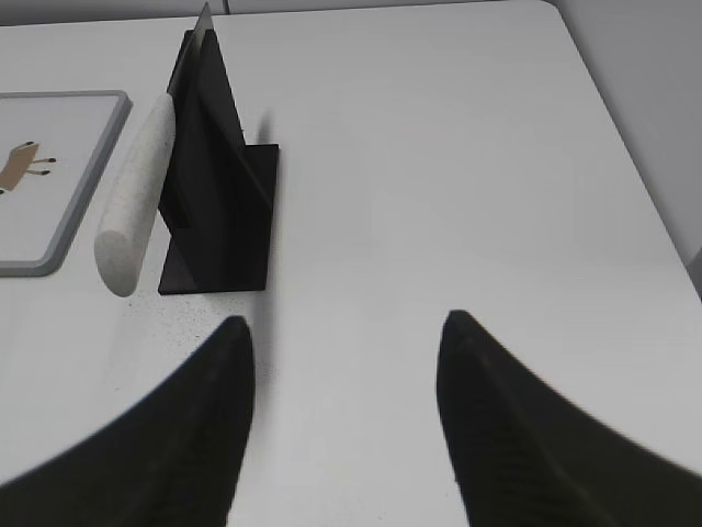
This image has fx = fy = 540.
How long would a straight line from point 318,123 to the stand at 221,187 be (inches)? The Euclidean distance from point 318,123 to the stand at 221,187 measures 6.1 inches.
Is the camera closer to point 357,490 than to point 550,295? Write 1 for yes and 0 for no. 1
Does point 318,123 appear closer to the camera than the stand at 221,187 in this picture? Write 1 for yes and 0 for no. 0
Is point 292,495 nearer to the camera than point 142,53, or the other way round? Comparing how far point 142,53 and point 292,495 are from the camera, the nearer is point 292,495.
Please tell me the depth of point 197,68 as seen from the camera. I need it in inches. The camera is separated from point 197,68 by 14.0 inches.
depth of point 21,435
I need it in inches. The estimated depth of point 21,435 from the camera is 13.3 inches.
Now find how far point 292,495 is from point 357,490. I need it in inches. In the real scene, point 357,490 and point 292,495 are separated by 1.5 inches, point to point.
